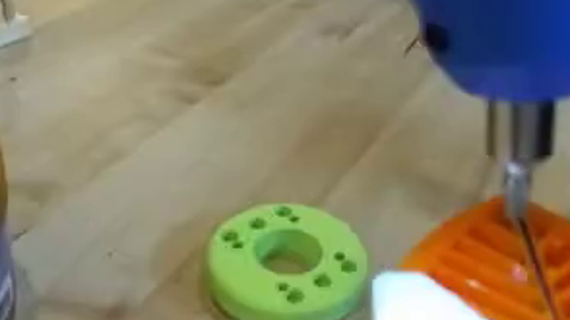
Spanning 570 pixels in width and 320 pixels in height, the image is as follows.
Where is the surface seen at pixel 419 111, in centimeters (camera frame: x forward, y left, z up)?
(56.6, -11.0, 3.9)

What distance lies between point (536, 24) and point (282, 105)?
1.504 ft

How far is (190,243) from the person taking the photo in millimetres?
419

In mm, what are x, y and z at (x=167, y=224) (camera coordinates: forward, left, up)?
(431, 70, -39)

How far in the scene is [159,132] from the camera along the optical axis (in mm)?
513

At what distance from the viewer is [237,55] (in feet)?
2.040

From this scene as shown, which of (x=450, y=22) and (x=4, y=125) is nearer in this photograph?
(x=450, y=22)

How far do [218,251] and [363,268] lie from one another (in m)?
0.079

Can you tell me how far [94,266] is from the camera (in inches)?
15.68

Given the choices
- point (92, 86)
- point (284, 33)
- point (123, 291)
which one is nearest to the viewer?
point (123, 291)

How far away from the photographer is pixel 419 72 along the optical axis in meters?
0.622

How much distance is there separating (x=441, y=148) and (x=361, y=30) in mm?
206

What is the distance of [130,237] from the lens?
420 millimetres

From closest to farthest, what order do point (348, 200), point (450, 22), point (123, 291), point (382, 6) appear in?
point (450, 22)
point (123, 291)
point (348, 200)
point (382, 6)

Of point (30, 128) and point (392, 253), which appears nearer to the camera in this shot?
point (392, 253)

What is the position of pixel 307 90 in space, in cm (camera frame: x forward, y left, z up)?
(57.9, -1.9, 5.7)

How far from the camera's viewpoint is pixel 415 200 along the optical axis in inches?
18.39

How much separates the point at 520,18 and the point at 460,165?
415mm

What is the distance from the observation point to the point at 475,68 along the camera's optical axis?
10.8 cm

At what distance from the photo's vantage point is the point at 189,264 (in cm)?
40.4

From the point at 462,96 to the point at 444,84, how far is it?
0.071ft

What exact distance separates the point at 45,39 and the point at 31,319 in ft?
1.046
